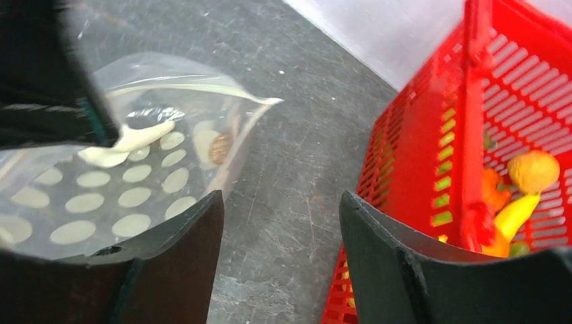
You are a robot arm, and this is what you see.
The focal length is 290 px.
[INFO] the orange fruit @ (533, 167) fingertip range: 449 mm.
